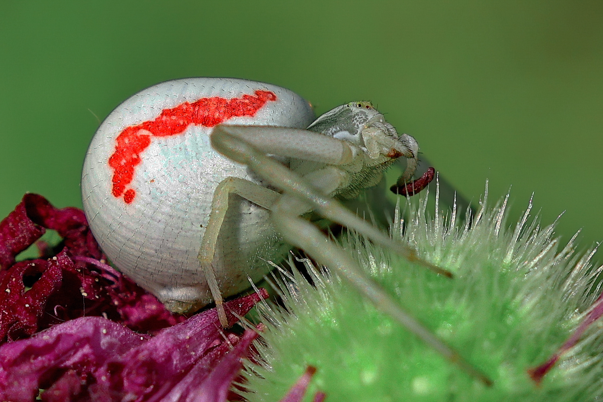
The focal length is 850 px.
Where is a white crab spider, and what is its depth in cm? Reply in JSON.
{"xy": [197, 186], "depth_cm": 2.5}
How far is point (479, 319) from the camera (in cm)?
2.0
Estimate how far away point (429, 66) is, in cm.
3.3
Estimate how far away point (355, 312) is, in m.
0.021
